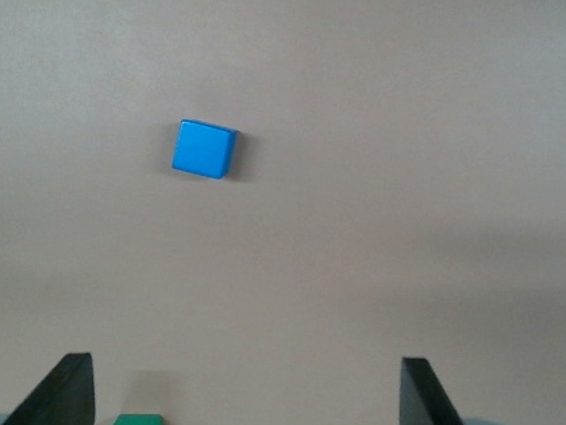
How wide is the blue block from the gripper's point of view?
=> 5.9 cm
please estimate depth for the blue block
=> 50.9 cm
